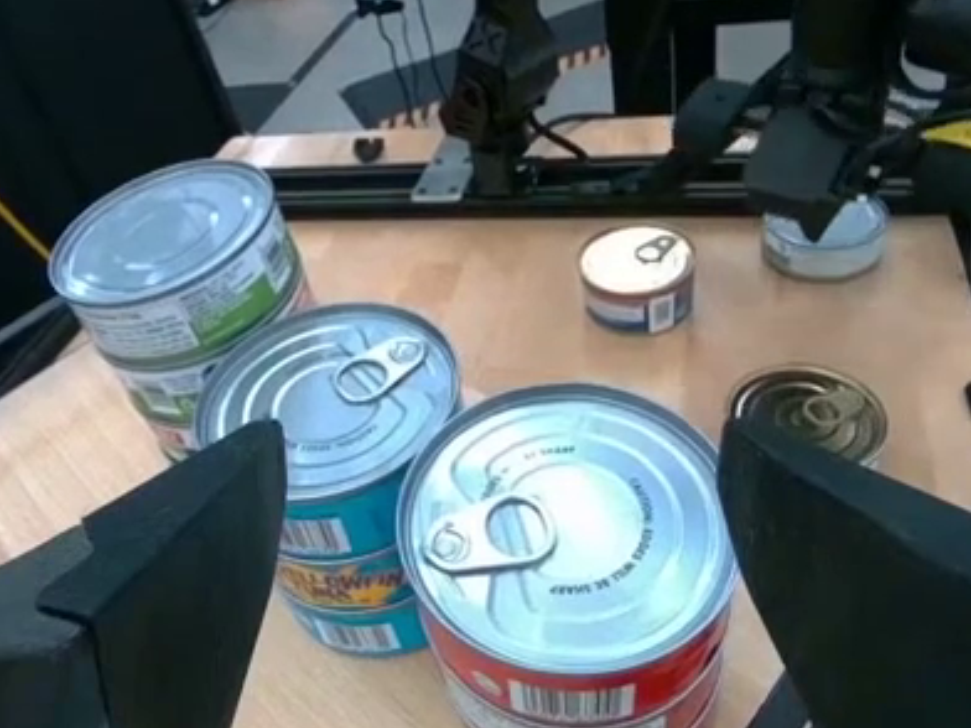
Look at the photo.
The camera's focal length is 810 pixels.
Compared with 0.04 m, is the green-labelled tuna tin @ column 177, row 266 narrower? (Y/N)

N

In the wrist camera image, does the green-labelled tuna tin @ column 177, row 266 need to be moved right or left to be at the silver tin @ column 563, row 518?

Right

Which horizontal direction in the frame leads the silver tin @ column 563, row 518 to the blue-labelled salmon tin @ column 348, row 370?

Left

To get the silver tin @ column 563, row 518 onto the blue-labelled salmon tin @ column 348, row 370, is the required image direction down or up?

Up

